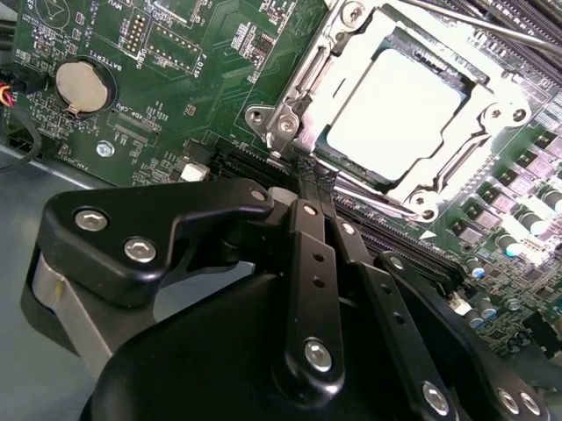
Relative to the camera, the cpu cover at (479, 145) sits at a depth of 5.7 in.
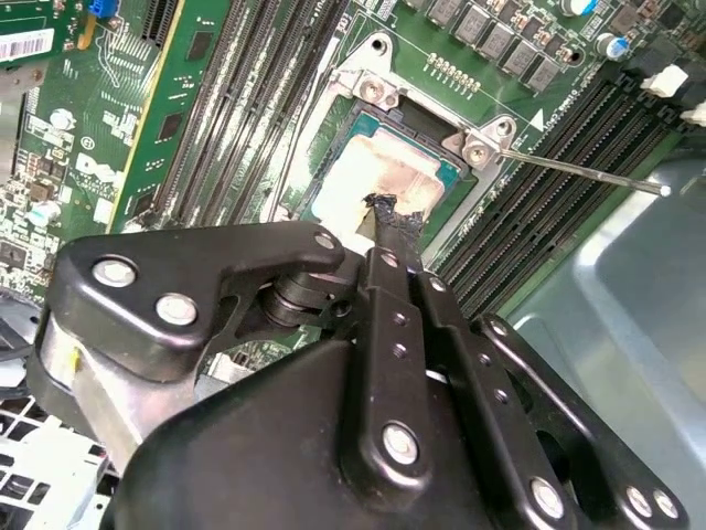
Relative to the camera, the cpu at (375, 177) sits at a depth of 6.7 in.
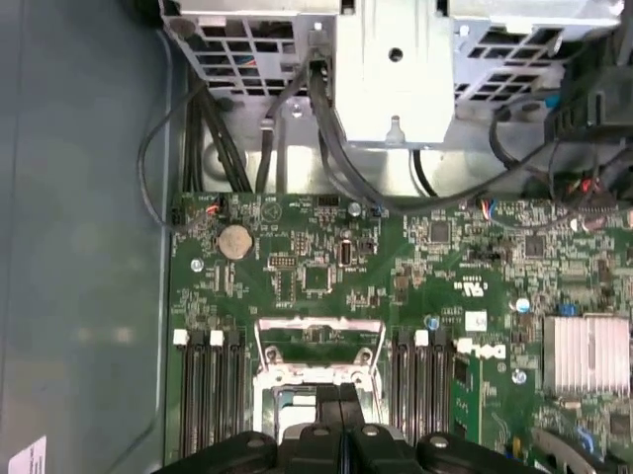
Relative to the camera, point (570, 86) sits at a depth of 7.2 in.
